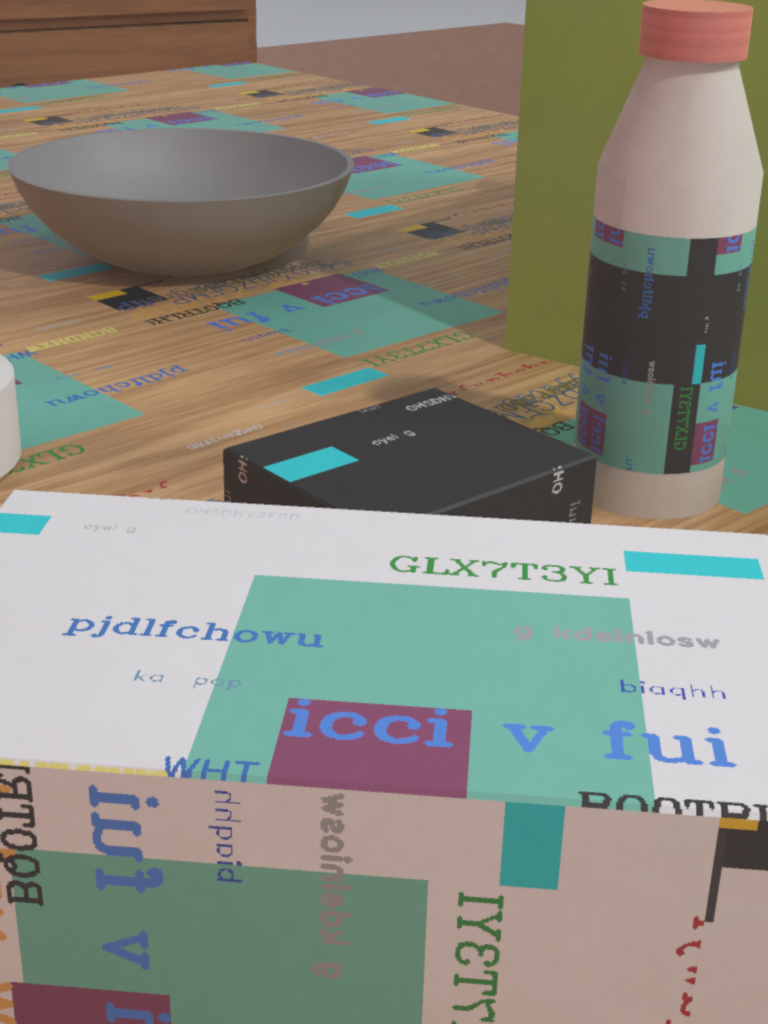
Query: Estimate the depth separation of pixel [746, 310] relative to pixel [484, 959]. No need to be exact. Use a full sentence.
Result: From the camera, pixel [746, 310] is more distant than pixel [484, 959] by 293 millimeters.
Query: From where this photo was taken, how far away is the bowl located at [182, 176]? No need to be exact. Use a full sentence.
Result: Seen from the camera, the bowl located at [182, 176] lies at a depth of 740 millimeters.
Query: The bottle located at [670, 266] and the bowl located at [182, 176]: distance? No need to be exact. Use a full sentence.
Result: A string stretched from the bottle located at [670, 266] to the bowl located at [182, 176] would measure 394 millimeters.
